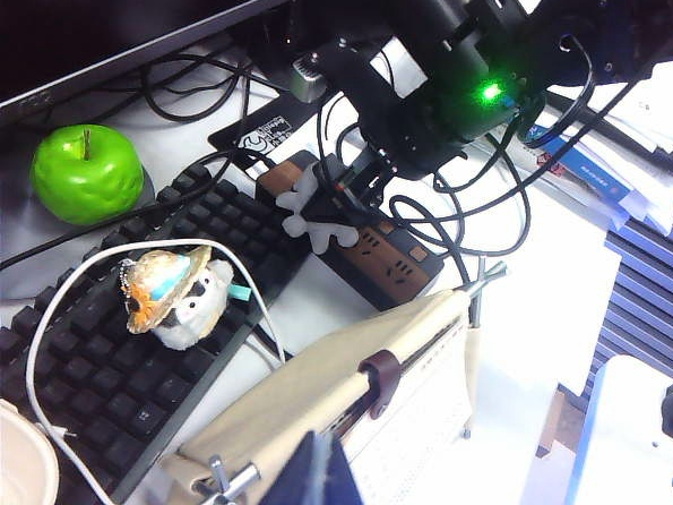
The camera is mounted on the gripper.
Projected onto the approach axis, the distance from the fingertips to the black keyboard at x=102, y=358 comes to 20 cm.
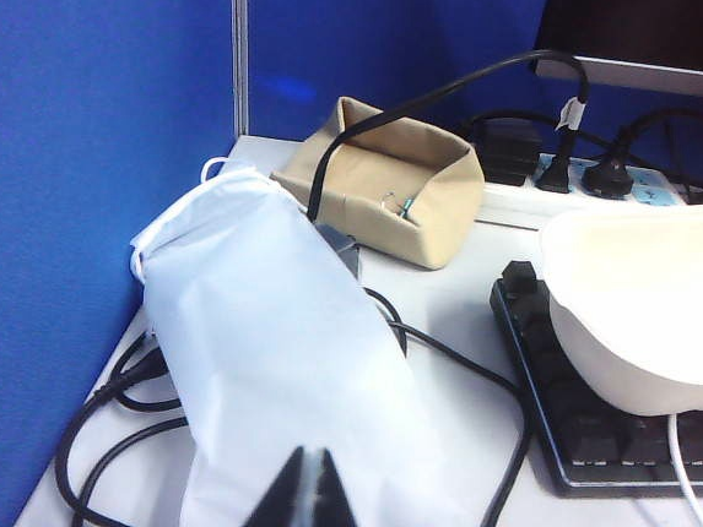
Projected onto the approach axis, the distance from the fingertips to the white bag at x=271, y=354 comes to 12 cm.
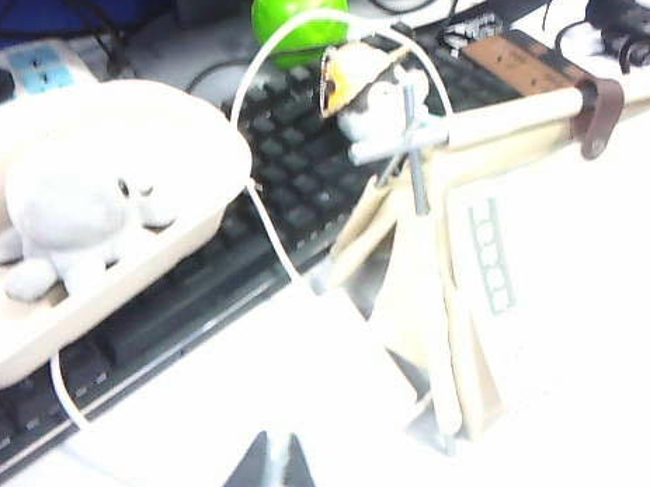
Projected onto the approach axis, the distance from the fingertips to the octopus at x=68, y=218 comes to 18 cm.
